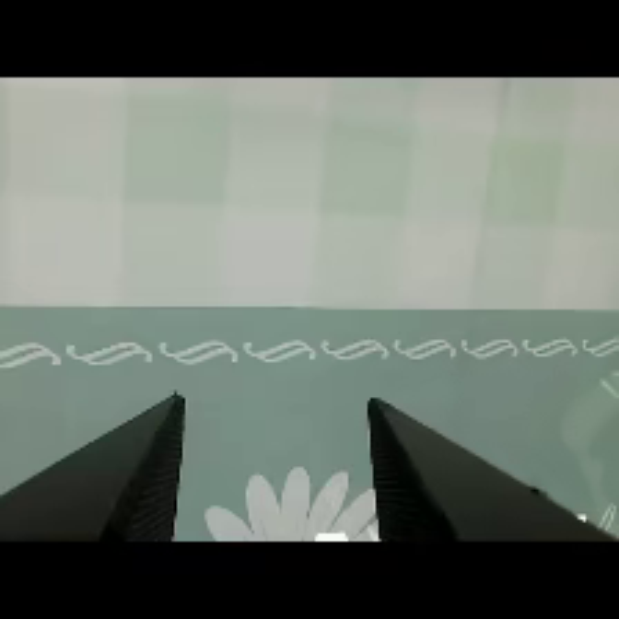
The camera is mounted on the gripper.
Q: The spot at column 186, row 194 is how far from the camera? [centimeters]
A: About 25.4 cm.
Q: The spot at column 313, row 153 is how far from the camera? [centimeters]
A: About 26.6 cm.
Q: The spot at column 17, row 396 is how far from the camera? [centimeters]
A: About 25.1 cm.
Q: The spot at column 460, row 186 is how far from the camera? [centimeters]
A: About 29.0 cm.
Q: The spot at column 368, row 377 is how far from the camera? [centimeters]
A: About 29.8 cm.
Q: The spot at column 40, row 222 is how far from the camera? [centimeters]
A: About 24.0 cm.
